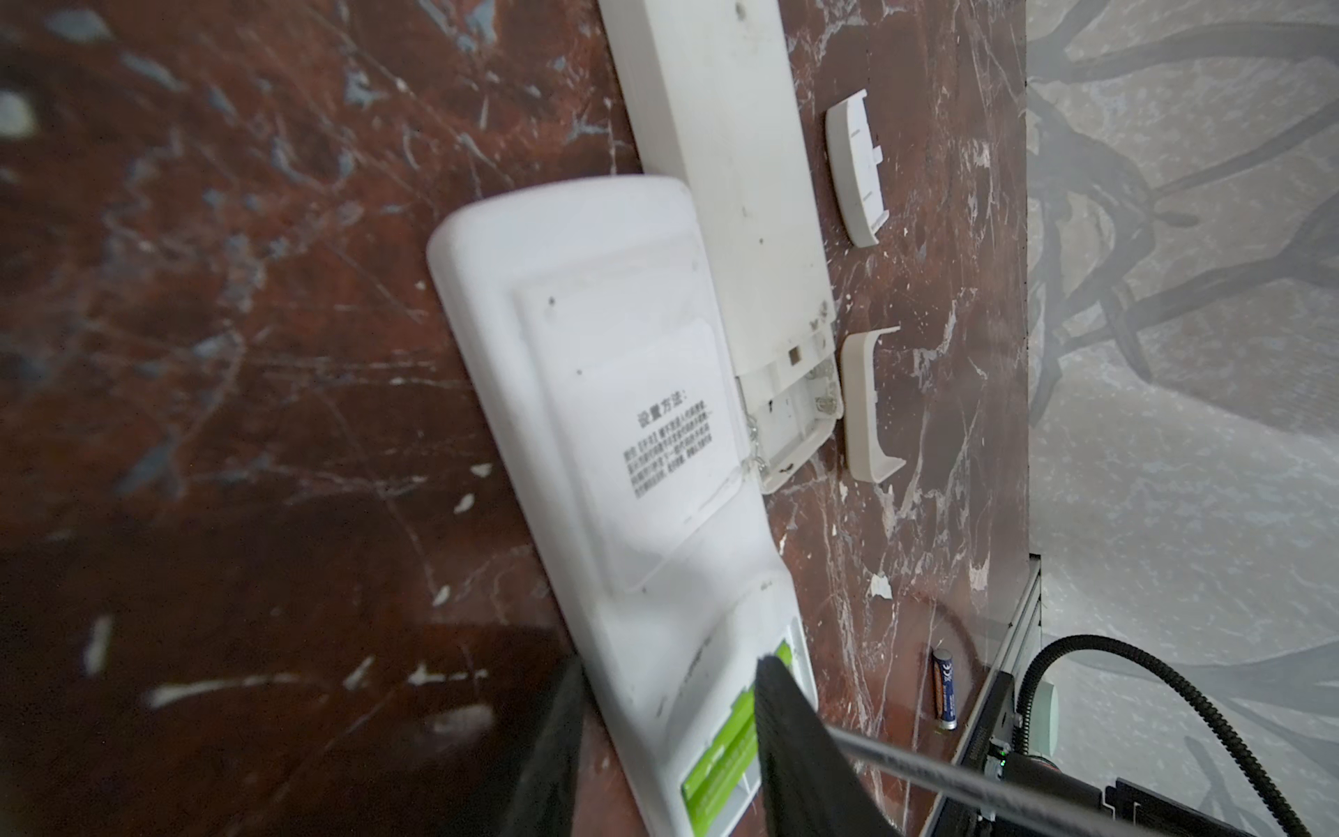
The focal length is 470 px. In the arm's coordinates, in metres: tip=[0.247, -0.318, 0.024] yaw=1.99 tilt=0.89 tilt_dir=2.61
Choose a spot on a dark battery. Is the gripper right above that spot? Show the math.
Dark battery: pixel (946, 710)
Where the gripper would land: (663, 688)
Gap right in the image ≈ 0.237 m
Gap up in the image ≈ -0.105 m
Image right, in the arm's axes = (cos(yaw), sin(yaw)) = (cos(1.99), sin(1.99)) = (-0.407, 0.913)
Image up, in the arm's axes = (-sin(yaw), cos(yaw)) = (-0.913, -0.407)
Move = gap right × image right + gap up × image up = 0.237 × (-0.407, 0.913) + (-0.105) × (-0.913, -0.407) = (-0.001, 0.259) m
New position = tip + move = (0.247, -0.318) + (-0.001, 0.259) = (0.246, -0.059) m
Length of the move = √((-0.001)² + 0.259²) = 0.259 m
Lined up (within 0.02 m)? 0.259 ≥ 0.02, so no
